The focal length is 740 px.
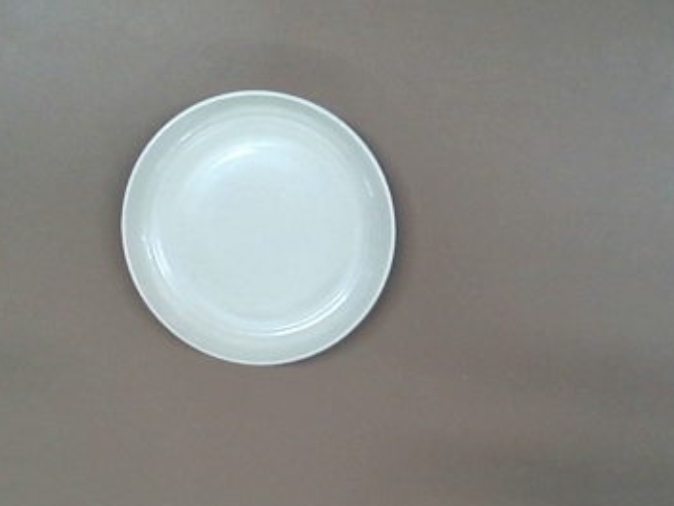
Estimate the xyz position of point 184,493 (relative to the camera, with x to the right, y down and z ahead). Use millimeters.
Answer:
(-126, 198, 593)

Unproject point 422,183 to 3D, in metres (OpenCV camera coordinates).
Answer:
(0.063, -0.051, 0.557)

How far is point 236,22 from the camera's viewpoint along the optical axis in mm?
546

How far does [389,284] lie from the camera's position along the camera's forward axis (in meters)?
0.57

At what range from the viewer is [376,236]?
0.55 metres

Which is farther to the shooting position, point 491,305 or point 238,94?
point 491,305

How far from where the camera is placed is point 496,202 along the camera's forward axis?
1.829 feet

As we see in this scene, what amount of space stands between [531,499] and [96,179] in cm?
42.3

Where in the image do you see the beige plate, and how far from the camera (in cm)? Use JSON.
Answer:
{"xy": [259, 227], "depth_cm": 55.8}

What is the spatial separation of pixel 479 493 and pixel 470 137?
11.01 inches

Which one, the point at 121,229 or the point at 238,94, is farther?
the point at 121,229

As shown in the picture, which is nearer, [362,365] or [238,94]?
[238,94]

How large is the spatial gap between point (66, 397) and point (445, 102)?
374 millimetres

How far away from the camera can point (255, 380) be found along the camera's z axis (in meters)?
0.58

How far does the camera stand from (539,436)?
1.894 feet

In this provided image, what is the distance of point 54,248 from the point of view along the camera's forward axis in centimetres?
57.0

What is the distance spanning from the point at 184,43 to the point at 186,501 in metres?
0.36

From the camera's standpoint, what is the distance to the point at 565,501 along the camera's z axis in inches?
22.96
